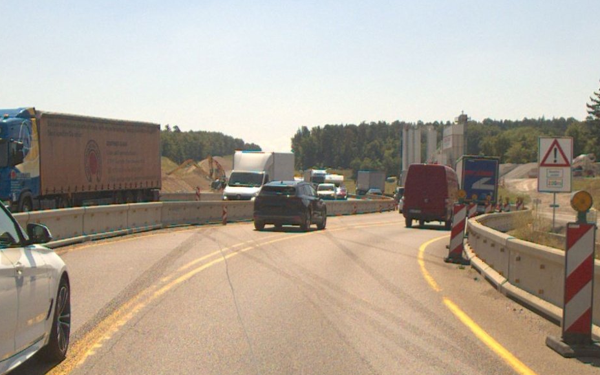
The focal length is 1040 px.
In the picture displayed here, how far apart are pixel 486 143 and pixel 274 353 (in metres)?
66.0

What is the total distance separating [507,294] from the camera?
15436 millimetres

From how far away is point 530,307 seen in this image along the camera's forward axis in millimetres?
13946

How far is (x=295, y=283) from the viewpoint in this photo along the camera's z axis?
16218mm

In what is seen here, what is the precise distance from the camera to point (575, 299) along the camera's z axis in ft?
33.7

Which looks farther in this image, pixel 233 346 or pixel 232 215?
pixel 232 215

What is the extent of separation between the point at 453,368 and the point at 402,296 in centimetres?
583

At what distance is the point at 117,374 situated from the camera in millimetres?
8263

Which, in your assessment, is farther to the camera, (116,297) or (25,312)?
(116,297)

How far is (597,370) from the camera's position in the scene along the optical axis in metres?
9.31

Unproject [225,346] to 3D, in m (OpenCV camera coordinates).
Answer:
(-0.70, 1.43, 9.83)

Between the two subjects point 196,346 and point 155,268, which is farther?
point 155,268

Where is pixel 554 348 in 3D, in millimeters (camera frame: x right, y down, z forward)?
(2490, 1503, 10364)

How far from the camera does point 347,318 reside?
12204mm

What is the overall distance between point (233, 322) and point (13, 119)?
86.1ft

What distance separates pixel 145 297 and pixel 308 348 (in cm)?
449

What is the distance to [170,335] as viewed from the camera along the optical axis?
1042cm

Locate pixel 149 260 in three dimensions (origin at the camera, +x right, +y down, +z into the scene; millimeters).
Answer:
(-2877, 1329, 19898)

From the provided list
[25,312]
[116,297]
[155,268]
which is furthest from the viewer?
[155,268]

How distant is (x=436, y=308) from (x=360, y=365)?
15.4 ft

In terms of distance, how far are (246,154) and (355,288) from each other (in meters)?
38.6

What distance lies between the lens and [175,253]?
72.2ft

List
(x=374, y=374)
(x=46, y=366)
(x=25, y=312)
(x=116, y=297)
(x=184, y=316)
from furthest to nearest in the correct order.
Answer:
1. (x=116, y=297)
2. (x=184, y=316)
3. (x=374, y=374)
4. (x=46, y=366)
5. (x=25, y=312)
